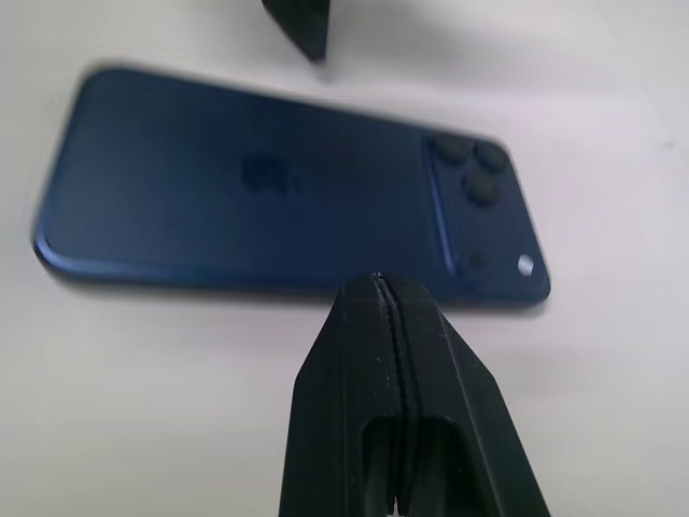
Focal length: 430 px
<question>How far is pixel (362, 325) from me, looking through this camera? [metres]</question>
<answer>Roughly 0.071 m</answer>
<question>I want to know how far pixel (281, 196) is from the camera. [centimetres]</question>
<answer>Roughly 13.6 cm</answer>
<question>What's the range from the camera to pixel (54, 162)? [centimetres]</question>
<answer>Roughly 11.8 cm</answer>
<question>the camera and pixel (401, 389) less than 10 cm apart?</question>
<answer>Yes</answer>
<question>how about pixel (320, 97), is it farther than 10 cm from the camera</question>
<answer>Yes</answer>
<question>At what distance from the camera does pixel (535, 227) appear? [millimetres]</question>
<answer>Roughly 174 mm</answer>
